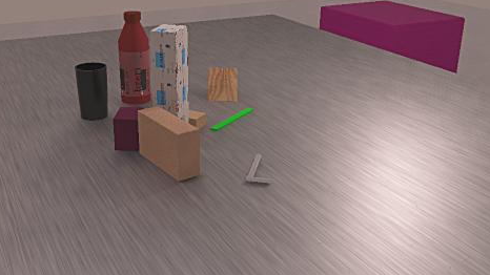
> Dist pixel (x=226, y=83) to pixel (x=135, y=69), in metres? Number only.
0.179
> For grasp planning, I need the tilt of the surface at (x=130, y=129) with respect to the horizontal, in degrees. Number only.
90
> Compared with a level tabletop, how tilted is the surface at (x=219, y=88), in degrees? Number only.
31
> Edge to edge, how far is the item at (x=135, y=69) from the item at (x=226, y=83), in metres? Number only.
0.105
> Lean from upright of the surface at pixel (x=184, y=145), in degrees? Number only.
0
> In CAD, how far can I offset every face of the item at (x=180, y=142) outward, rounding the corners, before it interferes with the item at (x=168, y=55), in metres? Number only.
0.013
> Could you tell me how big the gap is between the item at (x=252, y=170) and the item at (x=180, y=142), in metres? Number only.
0.064
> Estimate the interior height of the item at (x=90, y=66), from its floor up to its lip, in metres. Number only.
0.085
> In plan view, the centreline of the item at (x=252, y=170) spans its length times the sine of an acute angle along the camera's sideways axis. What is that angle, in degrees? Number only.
10
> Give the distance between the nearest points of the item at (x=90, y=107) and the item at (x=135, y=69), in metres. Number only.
0.052
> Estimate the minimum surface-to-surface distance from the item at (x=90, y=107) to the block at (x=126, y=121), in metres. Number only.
0.089
